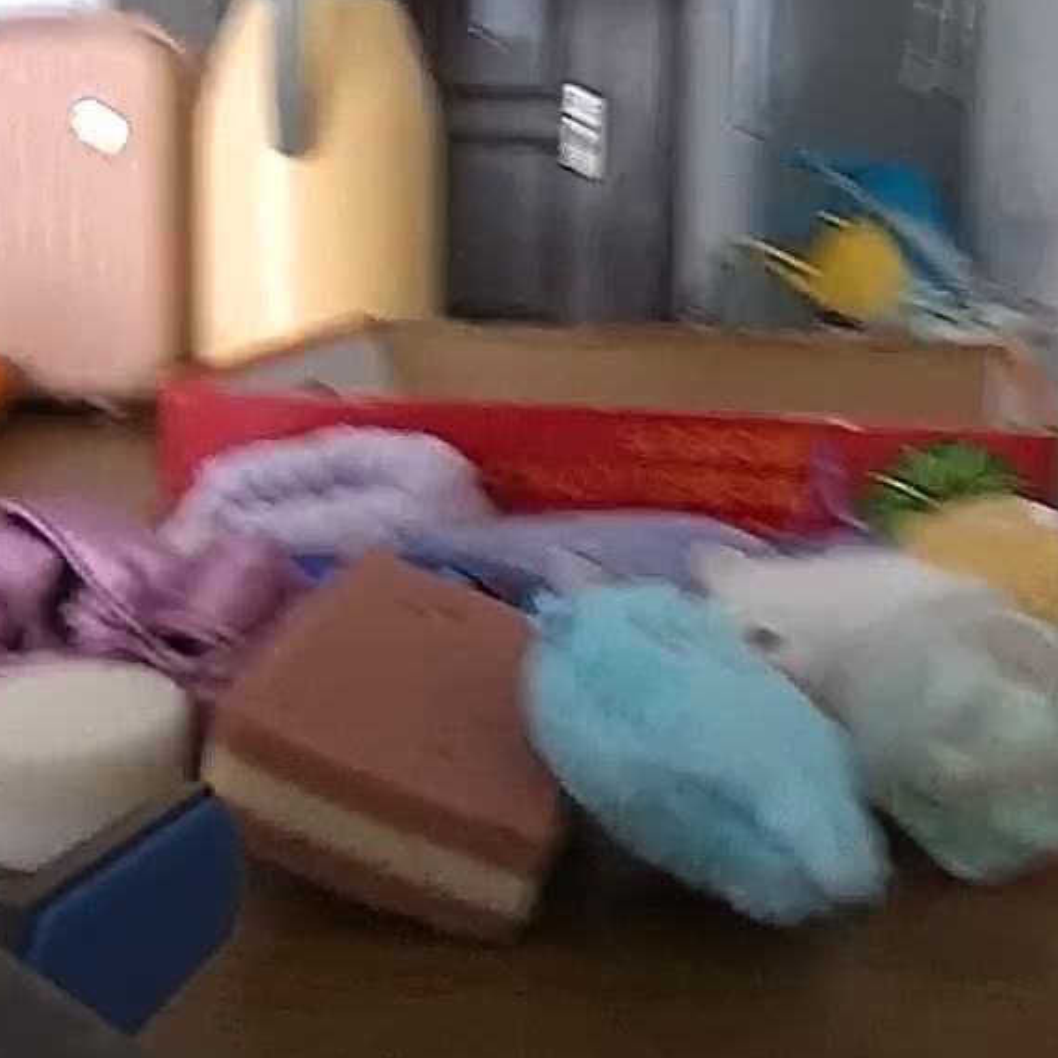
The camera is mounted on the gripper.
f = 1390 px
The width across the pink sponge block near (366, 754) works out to 0.072 metres.
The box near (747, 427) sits 0.466 metres from the camera.
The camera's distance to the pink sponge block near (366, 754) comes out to 0.263 metres.
